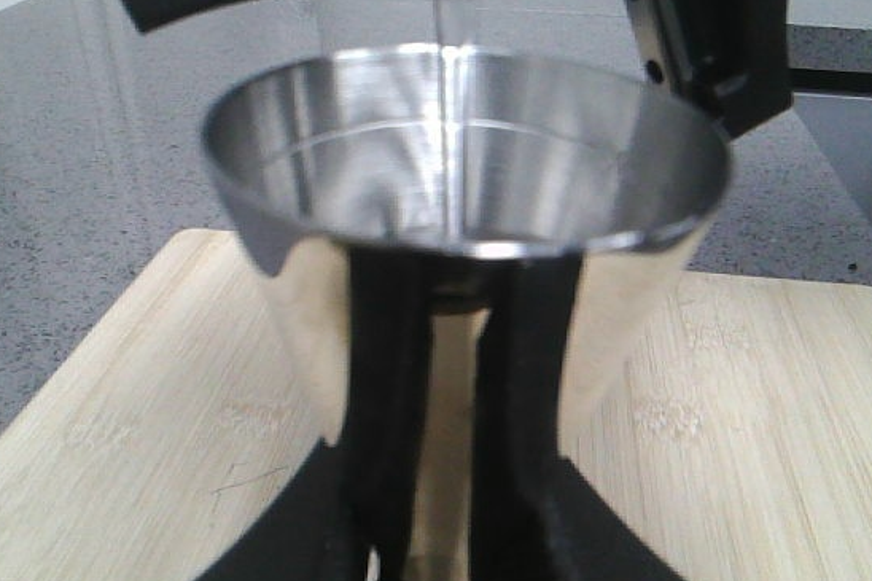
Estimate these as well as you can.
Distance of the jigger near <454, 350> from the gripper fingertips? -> 6.0 centimetres
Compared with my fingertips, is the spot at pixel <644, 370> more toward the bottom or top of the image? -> top
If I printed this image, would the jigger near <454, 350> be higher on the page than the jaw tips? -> yes
